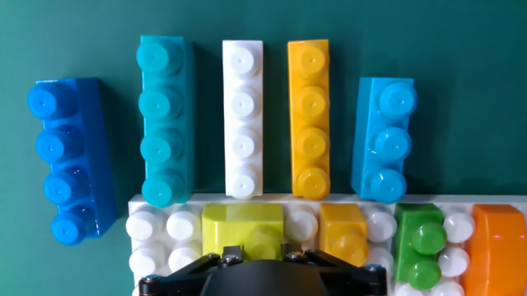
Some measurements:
### Passing an item from the spot of the larger orange brick seen at (495, 276) to the spot of the orange-yellow brick seen at (308, 53), which image direction does it move: left or right?
Left.

### To swap the places of the orange-yellow brick seen at (308, 53) and the larger orange brick seen at (495, 276), which way in the image must the orange-yellow brick seen at (308, 53) move, right or left?
Right.

### To keep a napkin apart from the blue brick seen at (62, 99), which side of the photo, right or left, should it be placed on?
Right.

### Using top-left origin pixel coordinates, which of the larger orange brick seen at (495, 276) or the blue brick seen at (62, 99) has the maximum vertical coordinate?
The larger orange brick.

### With the camera turned upside down around its lens axis, which side of the blue brick seen at (62, 99) would the yellow brick seen at (240, 224) be on, right or left?
Left.

### If a waterline drawn on the image rose steadily from its bottom edge, which of the blue brick seen at (62, 99) or the yellow brick seen at (240, 224) would it reach first?
The yellow brick.

